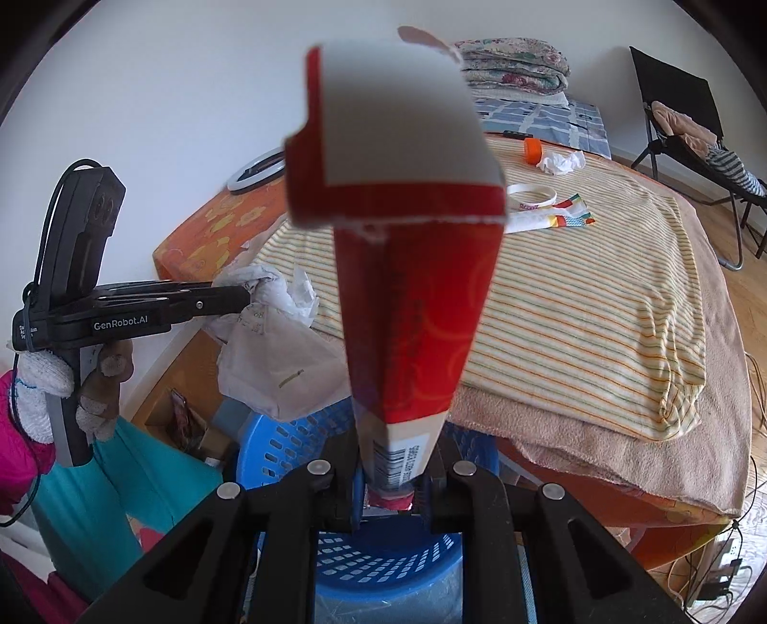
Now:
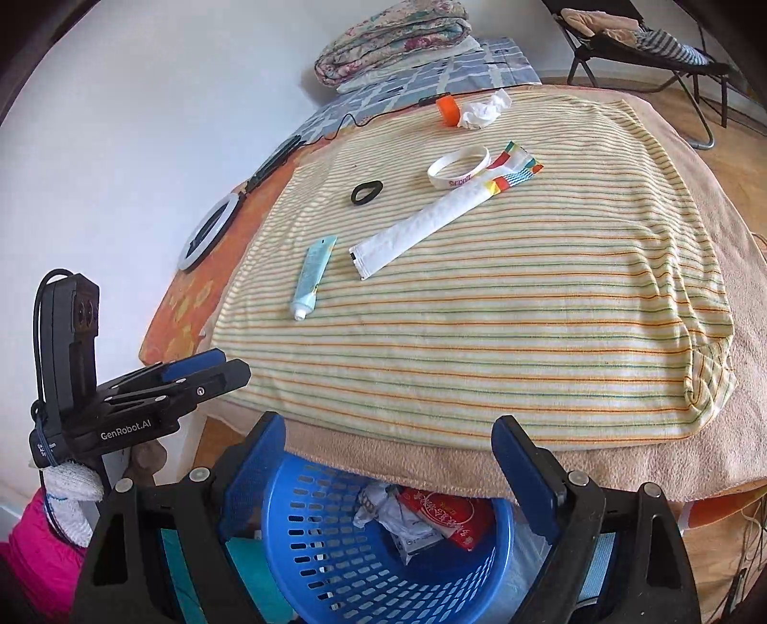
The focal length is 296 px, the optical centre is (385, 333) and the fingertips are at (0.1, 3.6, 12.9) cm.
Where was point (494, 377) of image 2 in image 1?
[523, 347]
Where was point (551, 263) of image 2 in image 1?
[582, 287]
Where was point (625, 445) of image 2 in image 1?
[611, 428]
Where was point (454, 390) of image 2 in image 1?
[490, 347]
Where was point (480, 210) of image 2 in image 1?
[539, 234]
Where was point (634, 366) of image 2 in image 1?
[626, 377]
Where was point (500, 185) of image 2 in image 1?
[559, 221]
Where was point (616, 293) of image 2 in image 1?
[624, 323]
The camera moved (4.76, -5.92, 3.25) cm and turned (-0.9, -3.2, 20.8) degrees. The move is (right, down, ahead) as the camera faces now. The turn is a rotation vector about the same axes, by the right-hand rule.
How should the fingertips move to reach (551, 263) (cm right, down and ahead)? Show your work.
In image 1: (582, 287)
Lens distortion: too large to triangulate
Estimated depth ≈ 18.3 cm
Right of the camera ≈ 11.8 cm
Down from the camera ≈ -5.0 cm
From the fingertips = (right, down, depth) - fingertips = (11.8, -5.0, 18.3) - (0.1, 3.6, 12.9) = (11.7, -8.6, 5.4) cm
Would closing now pinch that exact spot? no
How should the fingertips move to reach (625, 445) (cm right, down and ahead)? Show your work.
In image 1: (611, 428)
Lens distortion: too large to triangulate
Estimated depth ≈ 11.3 cm
Right of the camera ≈ 13.1 cm
Down from the camera ≈ 6.1 cm
From the fingertips = (right, down, depth) - fingertips = (13.1, 6.1, 11.3) - (0.1, 3.6, 12.9) = (13.0, 2.5, -1.6) cm
Would closing now pinch that exact spot? no
